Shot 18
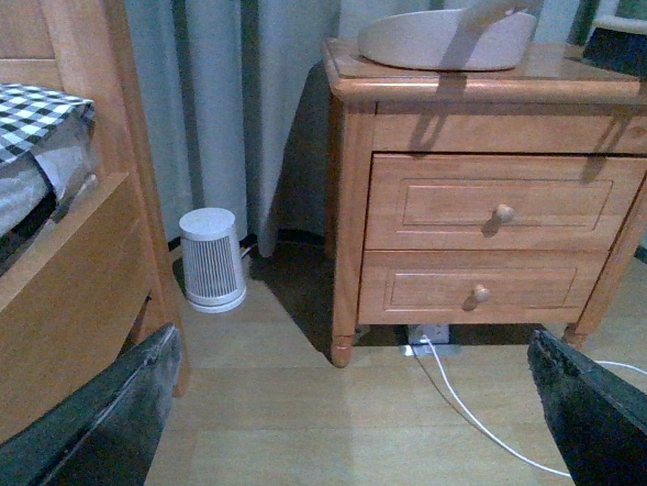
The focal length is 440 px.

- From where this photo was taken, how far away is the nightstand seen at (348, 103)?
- 55.6 cm
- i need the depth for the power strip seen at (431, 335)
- 85.4 cm
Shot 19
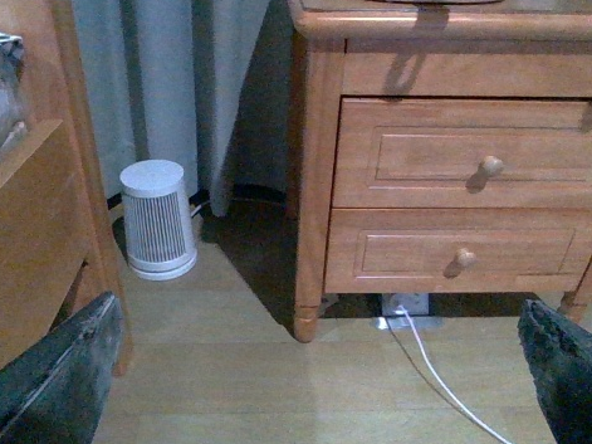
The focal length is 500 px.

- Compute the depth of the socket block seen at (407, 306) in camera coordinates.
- 87.3 cm
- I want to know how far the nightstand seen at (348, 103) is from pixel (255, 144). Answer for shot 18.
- 44.1 cm
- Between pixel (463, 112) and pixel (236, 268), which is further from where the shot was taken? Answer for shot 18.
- pixel (236, 268)
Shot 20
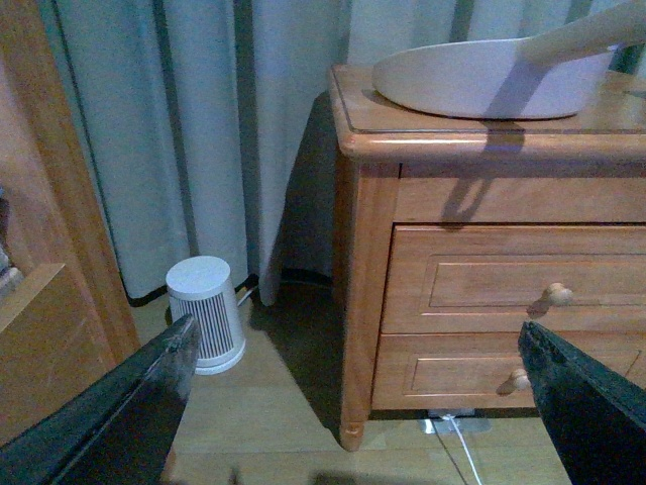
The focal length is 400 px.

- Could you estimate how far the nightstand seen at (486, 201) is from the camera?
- 38.2 cm
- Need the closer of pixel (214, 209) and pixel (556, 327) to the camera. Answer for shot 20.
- pixel (556, 327)
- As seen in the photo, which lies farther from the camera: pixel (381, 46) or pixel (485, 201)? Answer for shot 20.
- pixel (381, 46)
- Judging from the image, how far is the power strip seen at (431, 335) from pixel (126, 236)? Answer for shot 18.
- 59.3 cm
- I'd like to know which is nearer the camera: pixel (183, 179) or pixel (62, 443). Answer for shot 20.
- pixel (62, 443)
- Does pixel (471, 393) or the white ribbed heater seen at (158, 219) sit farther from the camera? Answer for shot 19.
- the white ribbed heater seen at (158, 219)
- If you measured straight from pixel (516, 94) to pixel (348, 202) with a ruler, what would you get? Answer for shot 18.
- 24.8 cm
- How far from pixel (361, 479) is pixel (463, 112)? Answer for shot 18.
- 52.2 cm
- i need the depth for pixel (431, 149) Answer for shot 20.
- 34.0 cm
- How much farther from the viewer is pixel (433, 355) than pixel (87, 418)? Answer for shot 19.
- 70.8 cm
